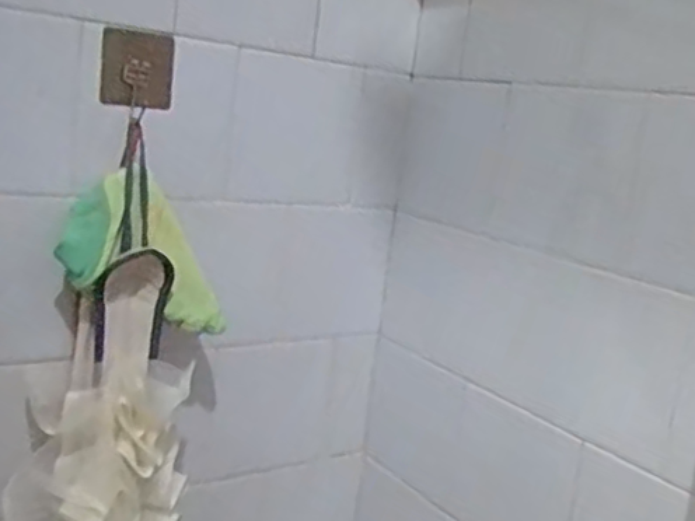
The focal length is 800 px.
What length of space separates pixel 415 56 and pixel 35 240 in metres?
0.439

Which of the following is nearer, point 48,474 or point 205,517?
point 48,474

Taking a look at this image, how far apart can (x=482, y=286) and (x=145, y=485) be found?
18.26 inches

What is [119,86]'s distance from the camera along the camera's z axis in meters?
0.684

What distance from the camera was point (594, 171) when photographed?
3.185 ft

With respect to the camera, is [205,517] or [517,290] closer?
[205,517]

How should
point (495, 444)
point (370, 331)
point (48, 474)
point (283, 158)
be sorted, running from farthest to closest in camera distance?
point (495, 444) > point (370, 331) > point (283, 158) > point (48, 474)

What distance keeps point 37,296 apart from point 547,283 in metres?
0.592

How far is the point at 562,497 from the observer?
40.68 inches

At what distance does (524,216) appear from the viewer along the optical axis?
38.56 inches

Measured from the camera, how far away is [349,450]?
951 mm

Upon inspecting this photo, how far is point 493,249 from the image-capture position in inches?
38.17

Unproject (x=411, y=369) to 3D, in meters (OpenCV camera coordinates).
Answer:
(0.076, 0.130, 0.961)

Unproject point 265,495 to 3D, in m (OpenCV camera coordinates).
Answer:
(-0.092, 0.265, 0.904)

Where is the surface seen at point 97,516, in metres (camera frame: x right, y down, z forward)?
(-0.206, 0.210, 0.656)

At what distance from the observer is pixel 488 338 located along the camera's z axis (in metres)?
0.986

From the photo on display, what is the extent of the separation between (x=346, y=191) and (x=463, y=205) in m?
0.154

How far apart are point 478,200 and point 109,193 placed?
451mm

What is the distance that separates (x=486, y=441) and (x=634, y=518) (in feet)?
0.699

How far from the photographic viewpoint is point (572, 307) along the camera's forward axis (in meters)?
1.006

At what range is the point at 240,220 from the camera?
783 mm

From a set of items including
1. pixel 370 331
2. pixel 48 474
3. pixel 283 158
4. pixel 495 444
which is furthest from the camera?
pixel 495 444

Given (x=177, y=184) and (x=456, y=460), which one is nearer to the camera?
(x=177, y=184)
